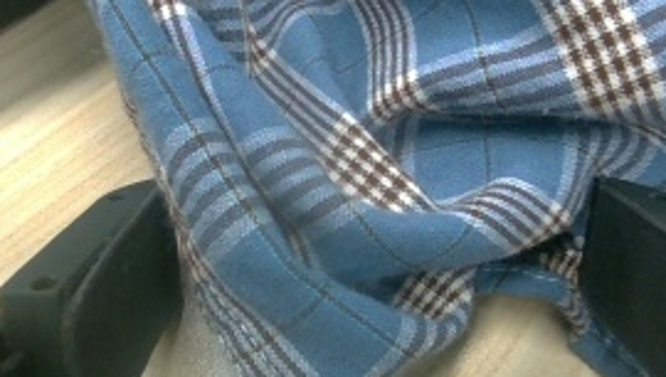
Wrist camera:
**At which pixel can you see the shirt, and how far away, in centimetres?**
(445, 40), 10 centimetres

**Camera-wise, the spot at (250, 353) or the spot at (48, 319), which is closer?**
the spot at (48, 319)

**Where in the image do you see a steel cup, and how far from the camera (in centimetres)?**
not visible

